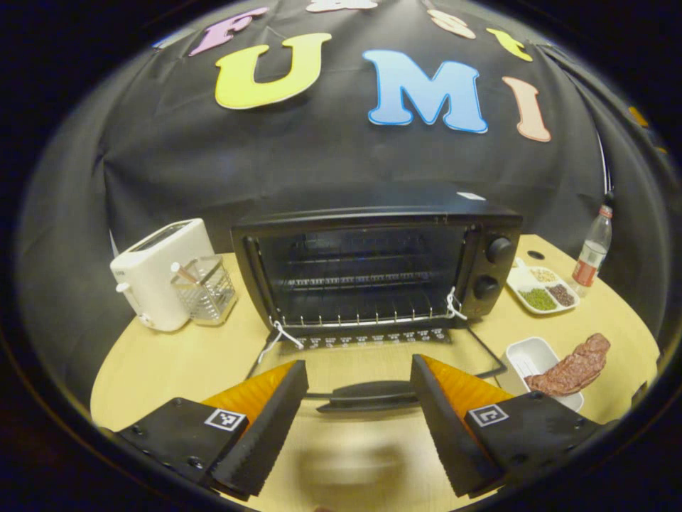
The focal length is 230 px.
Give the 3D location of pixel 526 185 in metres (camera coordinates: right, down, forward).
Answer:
(0.571, -0.255, 0.501)

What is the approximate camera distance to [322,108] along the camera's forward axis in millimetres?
423

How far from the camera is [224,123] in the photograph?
1.368ft

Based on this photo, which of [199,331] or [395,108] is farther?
[395,108]

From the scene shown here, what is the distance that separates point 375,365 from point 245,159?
0.55 meters

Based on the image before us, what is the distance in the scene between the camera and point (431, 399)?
0.09 meters

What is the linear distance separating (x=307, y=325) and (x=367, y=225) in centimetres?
16.8

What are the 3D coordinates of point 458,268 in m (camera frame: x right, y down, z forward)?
(0.145, 0.017, 0.255)

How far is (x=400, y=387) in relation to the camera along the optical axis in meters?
0.21

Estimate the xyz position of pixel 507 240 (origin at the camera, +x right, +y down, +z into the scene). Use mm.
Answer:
(198, -23, 218)

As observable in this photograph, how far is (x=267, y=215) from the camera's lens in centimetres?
24.5

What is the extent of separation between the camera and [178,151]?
440 mm

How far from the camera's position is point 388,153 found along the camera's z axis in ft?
1.58

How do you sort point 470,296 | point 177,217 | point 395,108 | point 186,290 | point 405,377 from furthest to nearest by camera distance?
point 177,217 → point 395,108 → point 186,290 → point 470,296 → point 405,377

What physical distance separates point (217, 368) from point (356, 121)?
60.4 centimetres

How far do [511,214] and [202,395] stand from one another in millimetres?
471

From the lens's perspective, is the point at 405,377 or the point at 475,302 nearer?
the point at 405,377

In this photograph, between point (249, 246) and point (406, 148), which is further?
point (406, 148)

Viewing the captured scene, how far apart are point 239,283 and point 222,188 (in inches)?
11.09

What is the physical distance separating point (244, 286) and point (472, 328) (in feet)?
1.46

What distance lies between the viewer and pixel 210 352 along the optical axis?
28.4 centimetres

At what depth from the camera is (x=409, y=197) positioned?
279 millimetres

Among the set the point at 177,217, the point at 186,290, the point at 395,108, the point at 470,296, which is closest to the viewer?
the point at 470,296
